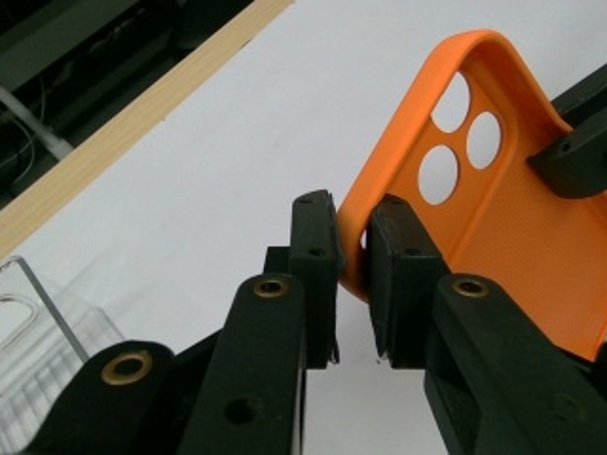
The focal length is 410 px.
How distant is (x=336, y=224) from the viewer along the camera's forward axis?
0.099m

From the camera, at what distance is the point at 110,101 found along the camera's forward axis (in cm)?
167.9

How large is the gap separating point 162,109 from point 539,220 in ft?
1.379

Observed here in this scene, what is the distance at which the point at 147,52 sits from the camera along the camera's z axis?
181.7 cm

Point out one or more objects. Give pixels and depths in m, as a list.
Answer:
- thin orange wall [535,247]: 0.138 m

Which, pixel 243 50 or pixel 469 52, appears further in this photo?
pixel 243 50

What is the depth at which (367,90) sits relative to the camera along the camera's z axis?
35.6 centimetres

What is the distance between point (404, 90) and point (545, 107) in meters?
0.256

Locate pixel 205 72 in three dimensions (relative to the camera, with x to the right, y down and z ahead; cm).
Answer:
(-11.1, -17.6, 47.4)

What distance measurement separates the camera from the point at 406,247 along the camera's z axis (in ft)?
0.258

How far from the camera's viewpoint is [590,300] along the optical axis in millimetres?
164

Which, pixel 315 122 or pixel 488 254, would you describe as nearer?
pixel 488 254

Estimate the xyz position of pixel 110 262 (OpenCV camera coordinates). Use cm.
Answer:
(-15.1, 2.8, 32.9)

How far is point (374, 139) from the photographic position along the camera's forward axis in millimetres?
323

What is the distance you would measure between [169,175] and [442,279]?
328mm

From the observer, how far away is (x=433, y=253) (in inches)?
3.03

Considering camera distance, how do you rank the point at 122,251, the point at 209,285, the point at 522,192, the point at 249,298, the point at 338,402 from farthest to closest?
the point at 122,251, the point at 209,285, the point at 338,402, the point at 522,192, the point at 249,298

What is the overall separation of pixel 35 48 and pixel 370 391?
5.426 feet
